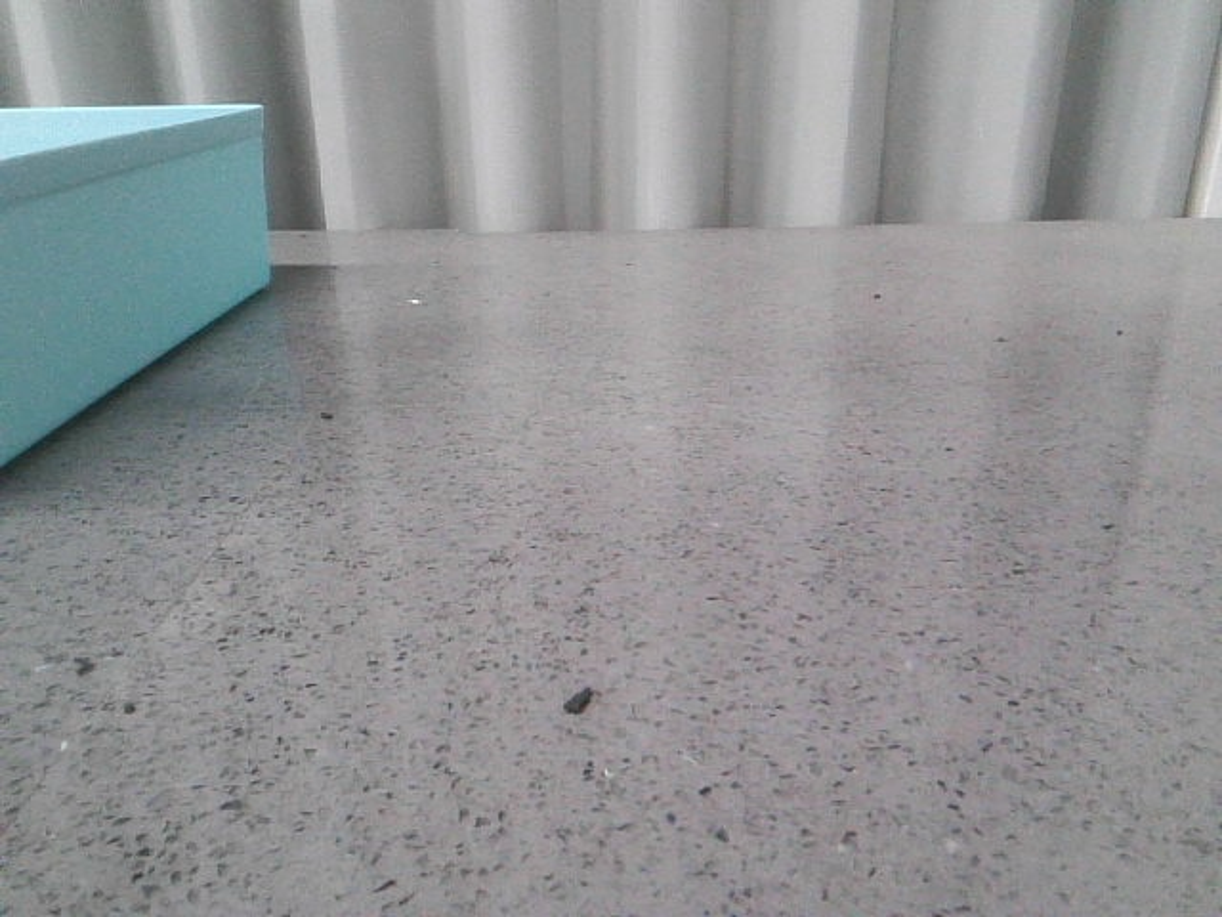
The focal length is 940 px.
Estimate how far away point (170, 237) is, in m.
0.442
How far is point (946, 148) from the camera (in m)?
0.736
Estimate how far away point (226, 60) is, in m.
0.698
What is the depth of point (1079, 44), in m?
0.751
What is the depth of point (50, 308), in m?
0.350
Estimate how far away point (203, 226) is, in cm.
47.5
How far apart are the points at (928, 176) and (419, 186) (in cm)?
41.1
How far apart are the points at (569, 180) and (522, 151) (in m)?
0.068
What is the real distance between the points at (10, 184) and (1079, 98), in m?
0.750
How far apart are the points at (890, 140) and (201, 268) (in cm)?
55.5
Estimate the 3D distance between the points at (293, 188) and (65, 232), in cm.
47.6
